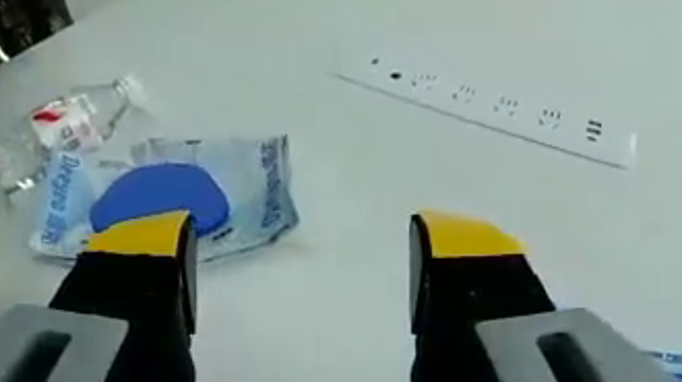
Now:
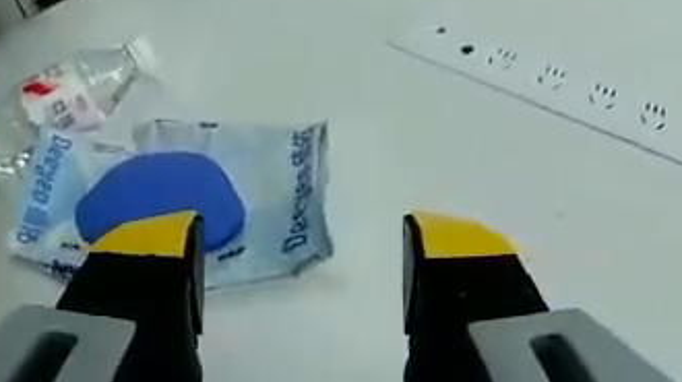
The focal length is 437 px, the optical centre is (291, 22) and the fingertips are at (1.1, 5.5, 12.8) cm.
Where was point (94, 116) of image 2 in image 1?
[95, 140]
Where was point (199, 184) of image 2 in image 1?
[190, 187]
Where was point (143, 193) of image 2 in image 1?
[145, 196]
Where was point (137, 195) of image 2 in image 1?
[140, 198]
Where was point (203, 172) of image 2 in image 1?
[192, 177]
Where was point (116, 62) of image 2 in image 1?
[111, 95]
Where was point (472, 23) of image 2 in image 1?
[403, 53]
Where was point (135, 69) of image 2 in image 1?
[126, 100]
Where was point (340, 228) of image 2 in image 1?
[303, 210]
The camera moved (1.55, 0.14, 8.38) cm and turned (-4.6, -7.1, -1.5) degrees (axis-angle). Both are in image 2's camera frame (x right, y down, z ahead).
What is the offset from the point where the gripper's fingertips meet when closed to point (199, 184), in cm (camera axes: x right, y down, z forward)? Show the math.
In image 1: (190, 187)
Lens distortion: too large to triangulate
Depth by eye ~ 24.4 cm
Right of the camera ~ -5.5 cm
Down from the camera ~ 9.7 cm
From the fingertips = (right, down, depth) - fingertips = (-5.5, 9.7, 24.4) - (1.1, 5.5, 12.8) = (-6.6, 4.2, 11.6) cm
Between the fingers? no
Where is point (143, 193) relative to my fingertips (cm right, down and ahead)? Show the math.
In image 1: (145, 196)
Lens distortion: noticeable, but triangulation still works here
Corrected for the turn = (145, 196) rotated by (4.6, 7.1, 1.5) degrees = (202, 149)
Parallax in x = 202 - 143 = 59 px
Pixels from centre = 202 - 291 = -89 px
Depth = (focal length * move right - pixels from centre * move ahead) / parallax = (437 * 1.55 - (-89) * 8.38) / 59 = (677.35 - (-745.82)) / 59 = 1423.17 / 59 = 24.1 cm
Right of the camera ~ -9.0 cm
Down from the camera ~ 10.4 cm
From the fingertips = (right, down, depth) - fingertips = (-9.0, 10.4, 24.1) - (1.1, 5.5, 12.8) = (-10.1, 4.9, 11.3) cm
Between the fingers? no
